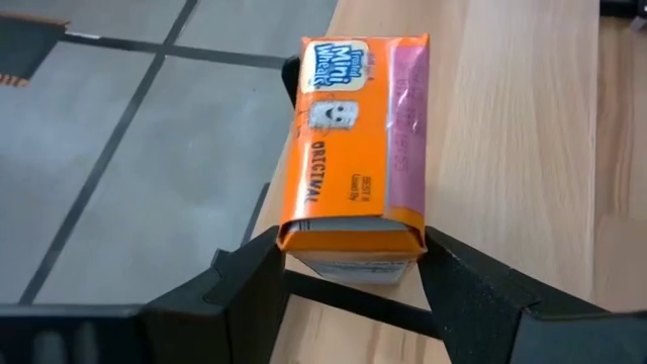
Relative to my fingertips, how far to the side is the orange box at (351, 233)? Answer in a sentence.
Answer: The side offset from the fingertips to the orange box works out to 4 millimetres to the left.
